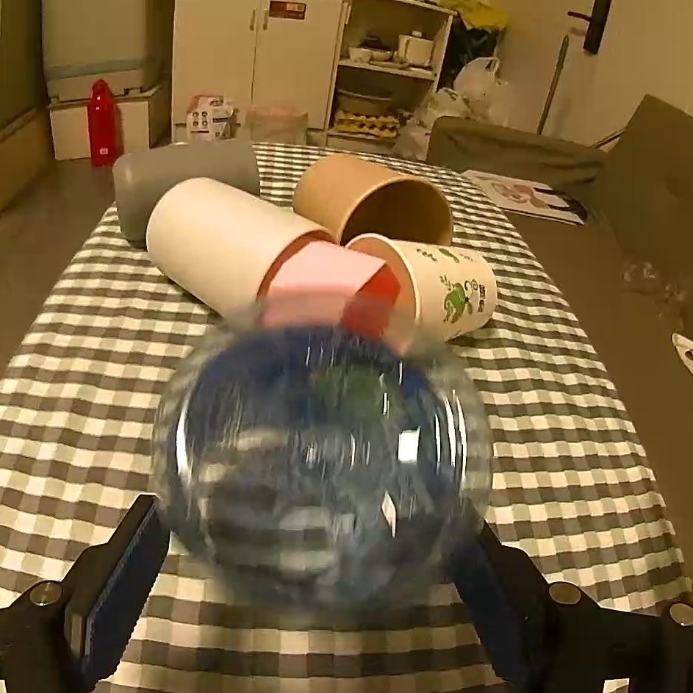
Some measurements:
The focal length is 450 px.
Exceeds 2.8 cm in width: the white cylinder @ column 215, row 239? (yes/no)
yes

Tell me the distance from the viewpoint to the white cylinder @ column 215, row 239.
22.6 cm

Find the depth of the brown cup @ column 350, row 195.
24.5 cm

